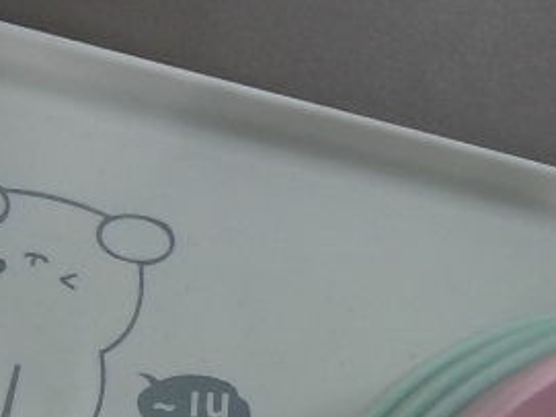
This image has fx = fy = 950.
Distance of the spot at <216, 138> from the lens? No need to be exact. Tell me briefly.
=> The spot at <216, 138> is at a depth of 24 cm.
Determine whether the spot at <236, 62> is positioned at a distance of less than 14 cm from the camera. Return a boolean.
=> false
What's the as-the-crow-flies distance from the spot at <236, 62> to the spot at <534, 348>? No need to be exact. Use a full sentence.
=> The vector from the spot at <236, 62> to the spot at <534, 348> has a length of 10 cm.
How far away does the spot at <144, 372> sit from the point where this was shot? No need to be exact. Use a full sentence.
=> Along the camera's viewing axis, the spot at <144, 372> is 23 cm out.
